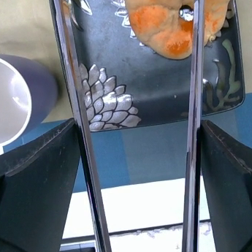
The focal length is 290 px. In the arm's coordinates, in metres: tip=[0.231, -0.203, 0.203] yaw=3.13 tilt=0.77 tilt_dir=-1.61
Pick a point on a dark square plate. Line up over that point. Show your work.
Dark square plate: pixel (154, 106)
Going straight down, the gripper lands at: (143, 88)
Error right in the picture ≈ 0.012 m
Error up in the picture ≈ -0.020 m
Picture right, in the arm's axes = (cos(yaw), sin(yaw)) = (cos(3.13), sin(3.13)) = (-1.000, 0.012)
Picture up, in the arm's axes = (-sin(yaw), cos(yaw)) = (-0.012, -1.000)
Move = error right * picture right + error up * picture up = 0.012 * (-1.000, 0.012) + (-0.020) * (-0.012, -1.000) = (-0.012, 0.020) m
Goal = tip + move = (0.231, -0.203) + (-0.012, 0.020) = (0.219, -0.183) m
Length of the move = sqrt((-0.012)^2 + 0.020^2) = 0.023 m
Lined up to begin with (within 0.02 m)? 0.023 >= 0.02, so no
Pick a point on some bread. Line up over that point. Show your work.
Bread: pixel (172, 0)
Going straight down, the gripper lands at: (143, 88)
Error right in the picture ≈ 0.028 m
Error up in the picture ≈ 0.089 m
Picture right, in the arm's axes = (cos(yaw), sin(yaw)) = (cos(3.13), sin(3.13)) = (-1.000, 0.012)
Picture up, in the arm's axes = (-sin(yaw), cos(yaw)) = (-0.012, -1.000)
Move = error right * picture right + error up * picture up = 0.028 * (-1.000, 0.012) + 0.089 * (-0.012, -1.000) = (-0.029, -0.089) m
Goal = tip + move = (0.231, -0.203) + (-0.029, -0.089) = (0.202, -0.292) m
Length of the move = sqrt((-0.029)^2 + (-0.089)^2) = 0.094 m
Lined up to begin with (within 0.02 m)? 0.094 >= 0.02, so no
